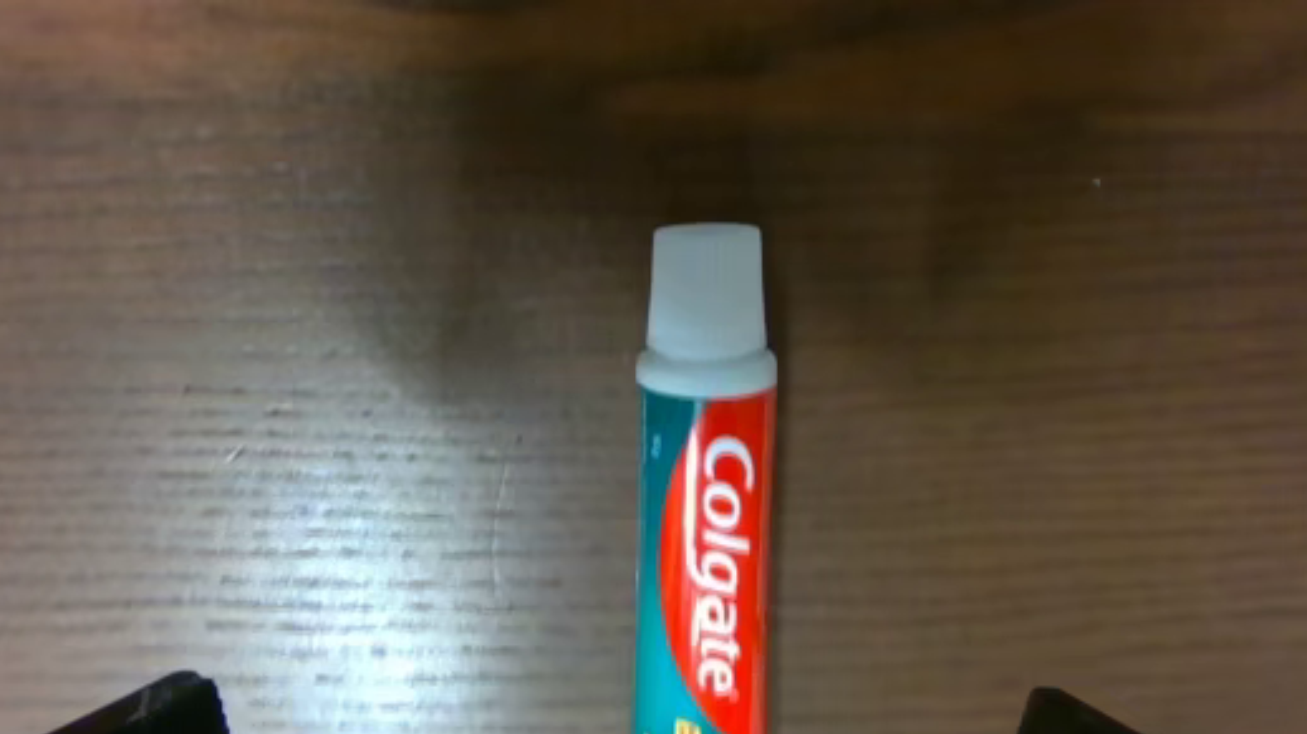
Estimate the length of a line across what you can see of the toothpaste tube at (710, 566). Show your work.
Actual size ≈ 2.0 cm
Endpoints: (638, 566), (764, 566)
Size in the image = 764 − 638 = 126 px
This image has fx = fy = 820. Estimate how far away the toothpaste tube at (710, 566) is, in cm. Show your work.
Distance from the camera = focal length × actual size ÷ size in the image = 820 × 2.0 ÷ 126 = 13.0 cm
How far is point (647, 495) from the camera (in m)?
0.130
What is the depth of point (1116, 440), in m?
0.147
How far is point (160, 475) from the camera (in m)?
0.143
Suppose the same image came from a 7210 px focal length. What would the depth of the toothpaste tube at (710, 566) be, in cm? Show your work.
Distance from the camera = focal length × actual size ÷ size in the image = 7210 × 2.0 ÷ 126 = 114.4 cm
